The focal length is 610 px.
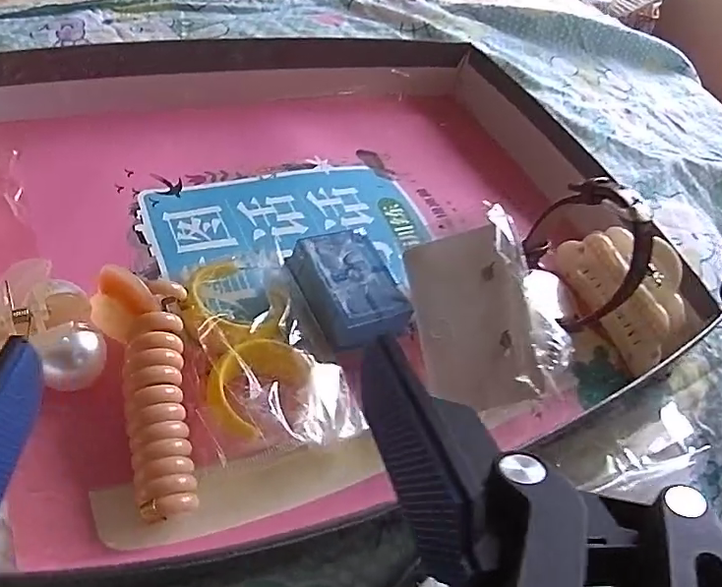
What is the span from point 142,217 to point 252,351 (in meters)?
0.083

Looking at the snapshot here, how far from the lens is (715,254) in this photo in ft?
1.135

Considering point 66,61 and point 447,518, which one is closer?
point 447,518

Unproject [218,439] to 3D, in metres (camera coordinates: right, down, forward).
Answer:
(-0.040, 0.044, 0.173)

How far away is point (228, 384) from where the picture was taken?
17.8 centimetres

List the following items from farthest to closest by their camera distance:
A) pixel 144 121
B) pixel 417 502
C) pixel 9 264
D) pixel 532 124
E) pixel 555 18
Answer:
1. pixel 555 18
2. pixel 532 124
3. pixel 144 121
4. pixel 9 264
5. pixel 417 502

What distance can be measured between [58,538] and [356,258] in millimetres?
135

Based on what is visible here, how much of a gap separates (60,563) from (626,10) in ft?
5.182

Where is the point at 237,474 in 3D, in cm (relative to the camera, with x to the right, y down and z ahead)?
(-3.4, 5.5, 17.4)

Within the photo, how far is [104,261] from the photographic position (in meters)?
0.210

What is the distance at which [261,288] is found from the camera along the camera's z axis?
0.678 feet

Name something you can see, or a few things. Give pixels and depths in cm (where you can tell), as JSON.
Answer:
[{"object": "pearl clip", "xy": [68, 356], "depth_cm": 16.3}, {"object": "bagged earring card", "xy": [469, 302], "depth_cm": 20.8}, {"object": "small blue box", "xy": [351, 292], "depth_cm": 20.5}, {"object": "coiled orange hair tie", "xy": [161, 420]}, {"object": "pink book", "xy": [199, 145], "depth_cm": 26.9}]

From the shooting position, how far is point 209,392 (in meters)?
0.175

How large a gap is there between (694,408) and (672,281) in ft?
0.216

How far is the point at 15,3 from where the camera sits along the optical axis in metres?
0.309

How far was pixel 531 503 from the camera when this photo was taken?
77mm

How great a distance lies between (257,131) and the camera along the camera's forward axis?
0.946ft

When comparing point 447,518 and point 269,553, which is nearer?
point 447,518
